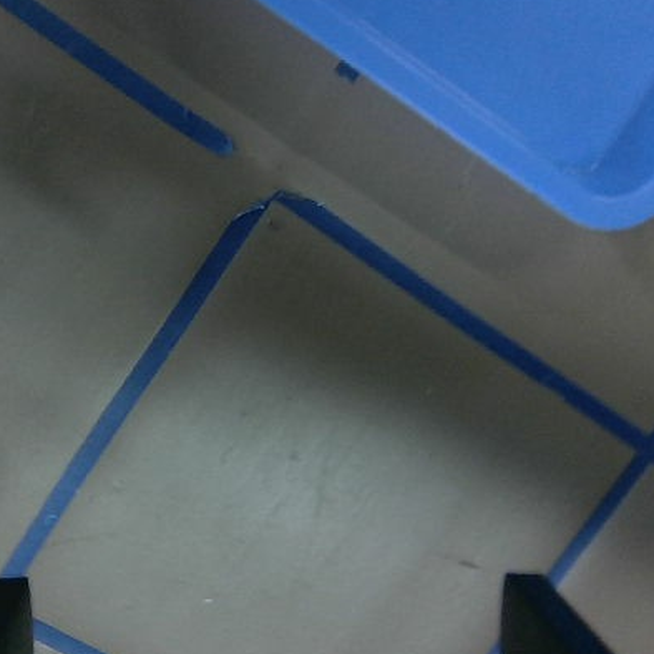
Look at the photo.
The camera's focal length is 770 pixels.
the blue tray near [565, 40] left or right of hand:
Right.
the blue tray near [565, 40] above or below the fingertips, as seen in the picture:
Above.
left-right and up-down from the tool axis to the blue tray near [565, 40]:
13.1 cm to the right, then 15.0 cm up.
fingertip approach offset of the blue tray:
16.5 cm.
